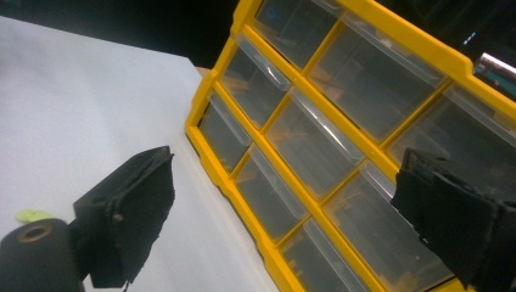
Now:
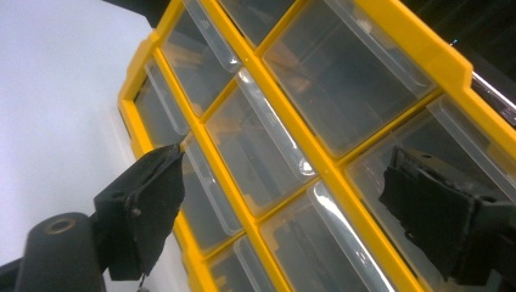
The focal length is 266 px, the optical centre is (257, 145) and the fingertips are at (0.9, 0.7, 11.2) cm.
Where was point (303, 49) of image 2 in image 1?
[335, 66]
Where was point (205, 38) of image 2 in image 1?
[259, 68]
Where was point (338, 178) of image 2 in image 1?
[383, 157]
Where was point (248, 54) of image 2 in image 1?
[297, 75]
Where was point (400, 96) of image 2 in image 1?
[422, 88]
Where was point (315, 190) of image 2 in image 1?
[366, 169]
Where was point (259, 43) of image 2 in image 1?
[304, 66]
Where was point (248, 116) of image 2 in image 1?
[302, 122]
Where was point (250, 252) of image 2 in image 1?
[318, 230]
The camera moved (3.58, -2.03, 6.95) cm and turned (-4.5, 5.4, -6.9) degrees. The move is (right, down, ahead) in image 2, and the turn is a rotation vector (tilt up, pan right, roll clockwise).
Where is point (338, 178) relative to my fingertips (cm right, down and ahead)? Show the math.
Same point in image 1: (383, 157)
Lens distortion: small
Corrected for the turn = (383, 157) rotated by (4.5, -5.4, 6.9) degrees = (352, 149)
Parallax in y = 149 - 178 = -29 px
Pixels from centre = 149 - 145 = 4 px
Depth = (focal length * move down - pixels from centre * move ahead) / parallax = (266 * (-2.03) - 4 * 6.95) / (-29) = (-539.98 - 27.8) / (-29) = -567.78 / (-29) = 19.6 cm
Right of the camera = (x - centre x) * depth / focal length = (338 - 257) * 19.6 / 266 = 6.0 cm
Down from the camera = (y - centre y) * depth / focal length = (178 - 145) * 19.6 / 266 = 2.4 cm
Offset = (right, down, depth) - fingertips = (6.0, 2.4, 19.6) - (0.9, 0.7, 11.2) = (5.1, 1.7, 8.4) cm
Is that point where the fingertips would close? no
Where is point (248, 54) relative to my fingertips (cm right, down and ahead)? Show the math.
Same point in image 1: (297, 75)
Lens distortion: small
Corrected for the turn = (297, 75) rotated by (4.5, -5.4, 6.9) degrees = (282, 57)
Parallax in x = 282 - 248 = 34 px
Pixels from centre = 282 - 257 = 25 px
Depth = (focal length * move right - pixels from centre * move ahead) / parallax = (266 * 3.58 - 25 * 6.95) / 34 = (952.28 - 173.75) / 34 = 778.53 / 34 = 22.9 cm
Right of the camera = (x - centre x) * depth / focal length = (248 - 257) * 22.9 / 266 = -0.8 cm
Down from the camera = (y - centre y) * depth / focal length = (54 - 145) * 22.9 / 266 = -7.8 cm
Offset = (right, down, depth) - fingertips = (-0.8, -7.8, 22.9) - (0.9, 0.7, 11.2) = (-1.7, -8.5, 11.7) cm
Is that point where the fingertips would close? no
